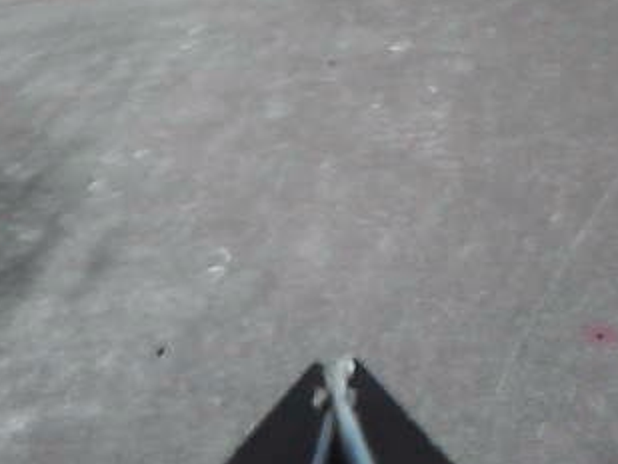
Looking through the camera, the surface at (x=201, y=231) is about 40.4 centimetres away.
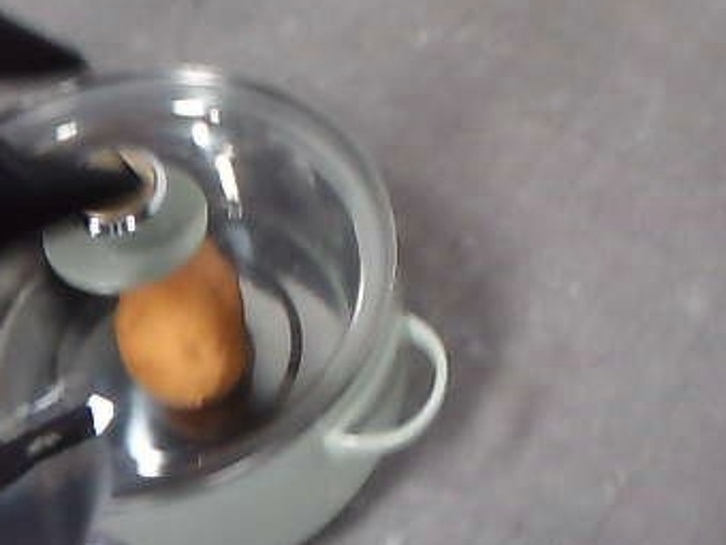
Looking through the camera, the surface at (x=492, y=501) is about 52.8 centimetres away.
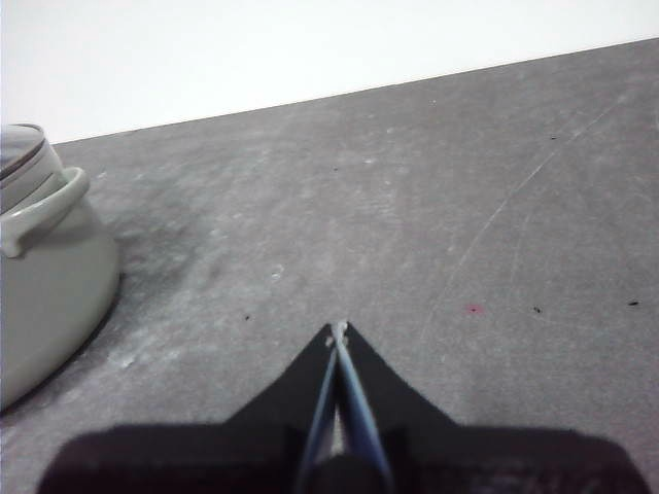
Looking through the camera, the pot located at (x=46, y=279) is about 29.8 centimetres away.
